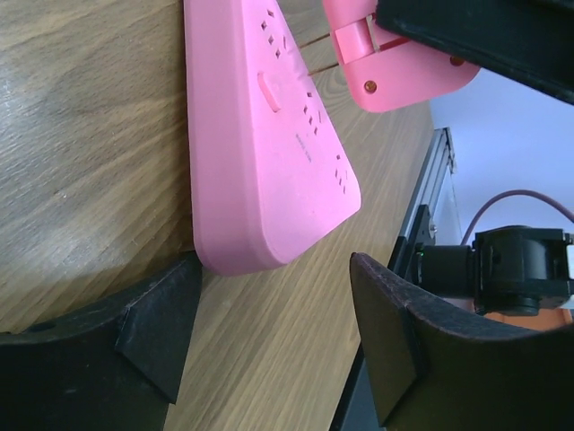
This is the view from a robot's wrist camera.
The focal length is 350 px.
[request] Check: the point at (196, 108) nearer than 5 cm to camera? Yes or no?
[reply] no
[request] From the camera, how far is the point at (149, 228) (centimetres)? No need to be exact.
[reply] Roughly 14 cm.
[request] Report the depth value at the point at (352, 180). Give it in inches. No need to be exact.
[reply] It's roughly 9 in from the lens.
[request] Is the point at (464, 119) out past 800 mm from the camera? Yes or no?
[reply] no
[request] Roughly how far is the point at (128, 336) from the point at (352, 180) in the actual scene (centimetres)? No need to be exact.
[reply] It's about 17 cm.
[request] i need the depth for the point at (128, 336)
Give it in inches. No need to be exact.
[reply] About 3 in from the camera.
